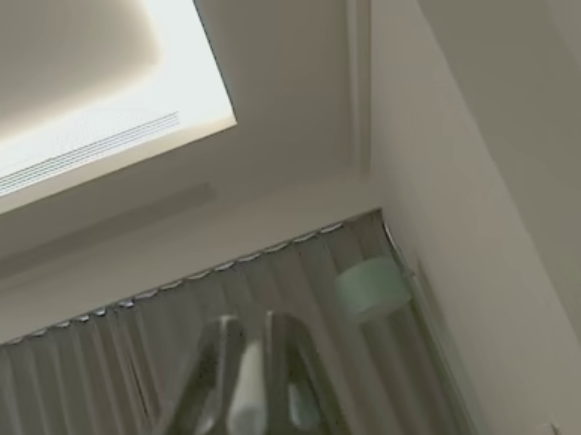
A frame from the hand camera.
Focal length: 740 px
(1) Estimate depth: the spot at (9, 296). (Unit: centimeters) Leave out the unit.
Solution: 383.9
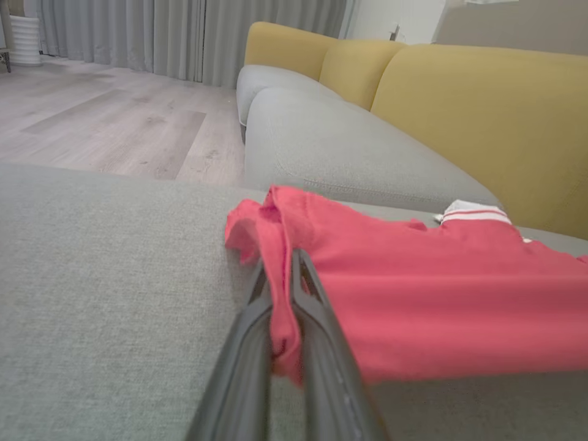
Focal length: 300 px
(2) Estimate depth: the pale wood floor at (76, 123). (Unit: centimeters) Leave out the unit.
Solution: 145.8
